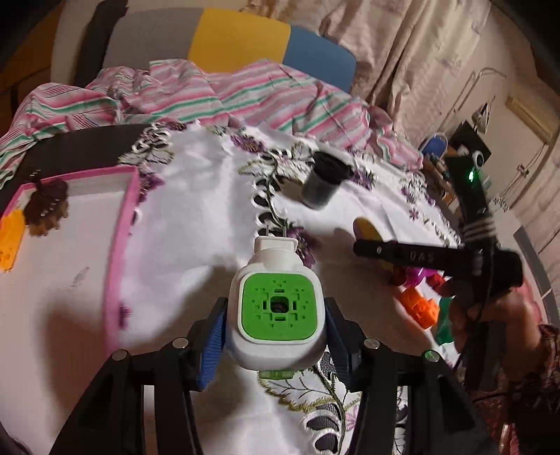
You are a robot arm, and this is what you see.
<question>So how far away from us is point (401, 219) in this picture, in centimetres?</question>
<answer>Roughly 36.7 centimetres from the viewpoint.</answer>
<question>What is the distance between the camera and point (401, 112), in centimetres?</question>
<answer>98.3 centimetres.</answer>
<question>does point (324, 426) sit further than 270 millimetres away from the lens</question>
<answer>No.</answer>
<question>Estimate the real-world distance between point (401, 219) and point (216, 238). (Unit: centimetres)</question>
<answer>They're about 34.9 centimetres apart.</answer>
